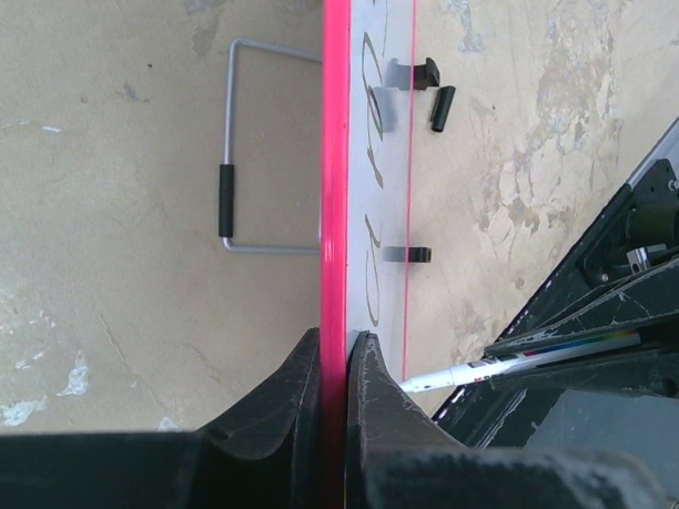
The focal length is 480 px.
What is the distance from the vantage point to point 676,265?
170 millimetres

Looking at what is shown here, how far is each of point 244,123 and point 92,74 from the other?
0.100m

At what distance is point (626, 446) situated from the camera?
58.3cm

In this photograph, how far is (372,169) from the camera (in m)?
0.156

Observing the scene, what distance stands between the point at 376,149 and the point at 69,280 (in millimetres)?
242

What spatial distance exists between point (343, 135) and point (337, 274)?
3.1 cm

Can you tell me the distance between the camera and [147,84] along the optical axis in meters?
0.326

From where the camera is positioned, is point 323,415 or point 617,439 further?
point 617,439

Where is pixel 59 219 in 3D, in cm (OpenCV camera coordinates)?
(-17.7, -2.2, 30.9)

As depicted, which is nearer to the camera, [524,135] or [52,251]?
[52,251]

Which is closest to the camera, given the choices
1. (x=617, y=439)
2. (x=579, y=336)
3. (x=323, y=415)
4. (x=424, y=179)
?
(x=323, y=415)

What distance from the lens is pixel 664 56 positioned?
22.57 inches

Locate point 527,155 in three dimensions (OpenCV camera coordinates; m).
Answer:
(0.195, -0.102, 0.483)

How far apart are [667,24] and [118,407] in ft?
2.387

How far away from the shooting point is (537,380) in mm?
215

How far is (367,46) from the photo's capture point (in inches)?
5.41

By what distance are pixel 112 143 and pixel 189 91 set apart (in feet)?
0.206

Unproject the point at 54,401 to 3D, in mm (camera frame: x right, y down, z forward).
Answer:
(-183, 95, 314)

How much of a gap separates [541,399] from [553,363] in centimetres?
33.9

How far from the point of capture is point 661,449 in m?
0.620

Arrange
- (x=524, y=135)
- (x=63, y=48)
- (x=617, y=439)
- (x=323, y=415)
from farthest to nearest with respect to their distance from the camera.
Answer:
1. (x=617, y=439)
2. (x=524, y=135)
3. (x=63, y=48)
4. (x=323, y=415)

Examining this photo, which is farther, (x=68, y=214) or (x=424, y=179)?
(x=424, y=179)

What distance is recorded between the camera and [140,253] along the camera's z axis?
0.331 m
